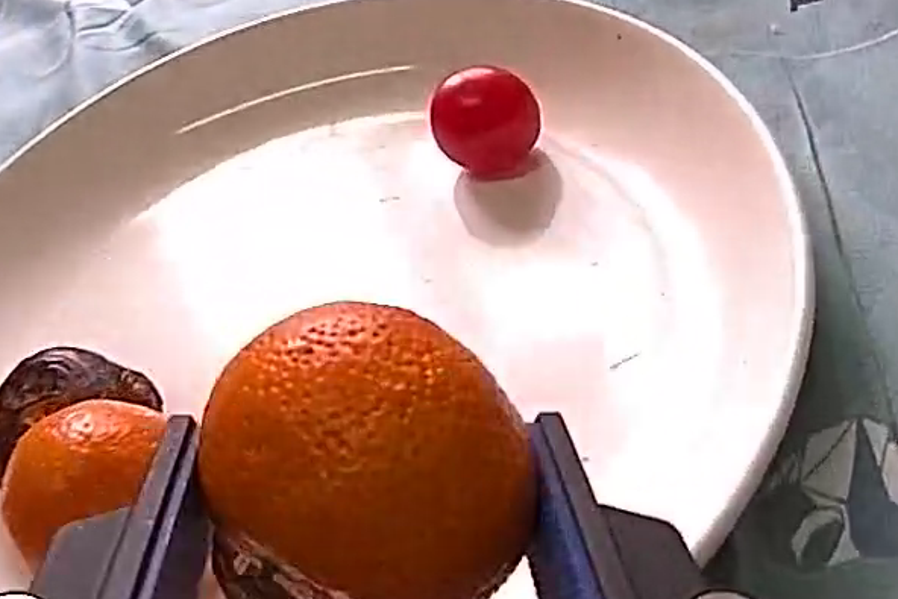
Q1. For the large orange at pixel (364, 451) and the red fruit at pixel (481, 116) to be equally far from the camera by moving only the large orange at pixel (364, 451), should the large orange at pixel (364, 451) go away from the camera or toward the camera?
A1. Away from the camera

Q2. Scanning the photo bottom row first and moving up, which gets encountered earlier, the red fruit at pixel (481, 116) or the dark wrinkled fruit at pixel (61, 376)?
A2. The dark wrinkled fruit

Q3. With the camera held level facing south, which way from centre lies the white plate at pixel (633, 287), east or west?
A3. West

Q4. Should a person facing the camera turn right to look at the dark wrinkled fruit at pixel (61, 376)?
A4. Yes

